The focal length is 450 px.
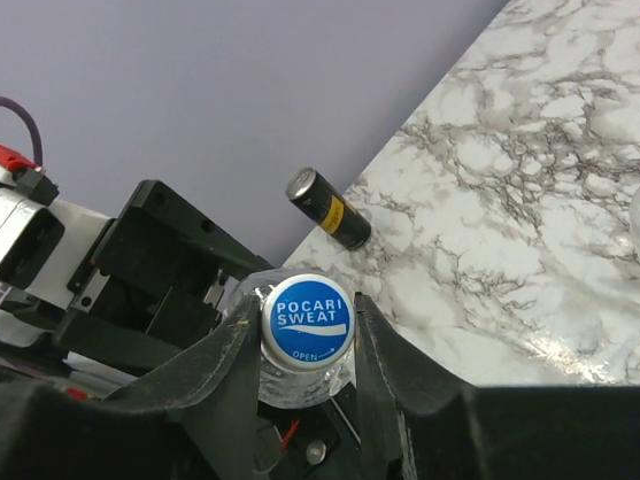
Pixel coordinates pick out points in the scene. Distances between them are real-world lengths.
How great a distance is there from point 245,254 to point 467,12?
2.445 ft

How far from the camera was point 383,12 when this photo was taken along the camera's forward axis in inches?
29.41

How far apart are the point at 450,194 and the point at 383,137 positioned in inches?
9.84

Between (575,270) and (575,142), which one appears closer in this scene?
(575,270)

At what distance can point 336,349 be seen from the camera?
97 millimetres

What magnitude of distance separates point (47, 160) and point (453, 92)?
632 mm

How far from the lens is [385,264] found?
64.8 centimetres

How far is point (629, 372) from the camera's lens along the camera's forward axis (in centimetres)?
38.1

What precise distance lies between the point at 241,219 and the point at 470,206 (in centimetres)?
38.5

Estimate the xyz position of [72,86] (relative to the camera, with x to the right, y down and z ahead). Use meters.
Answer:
(-0.331, -0.205, 0.608)

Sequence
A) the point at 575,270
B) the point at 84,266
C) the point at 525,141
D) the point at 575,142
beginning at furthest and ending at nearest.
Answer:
the point at 525,141 > the point at 575,142 > the point at 575,270 > the point at 84,266

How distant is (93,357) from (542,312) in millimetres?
415

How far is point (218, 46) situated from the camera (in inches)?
26.13

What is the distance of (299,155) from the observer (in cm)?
78.5

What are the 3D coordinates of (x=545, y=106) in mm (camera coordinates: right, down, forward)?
(306, -182, 607)

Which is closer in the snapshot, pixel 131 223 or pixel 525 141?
pixel 131 223

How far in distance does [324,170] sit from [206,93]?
0.798 feet

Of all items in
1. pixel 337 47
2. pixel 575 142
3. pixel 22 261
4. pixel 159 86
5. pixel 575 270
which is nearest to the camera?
pixel 22 261

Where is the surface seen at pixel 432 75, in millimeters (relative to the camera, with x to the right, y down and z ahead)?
(208, -305, 832)

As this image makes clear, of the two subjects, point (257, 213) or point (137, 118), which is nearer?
point (137, 118)

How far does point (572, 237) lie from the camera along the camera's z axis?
0.482m

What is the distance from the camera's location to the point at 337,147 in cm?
80.9

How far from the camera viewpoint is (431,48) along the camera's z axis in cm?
81.0
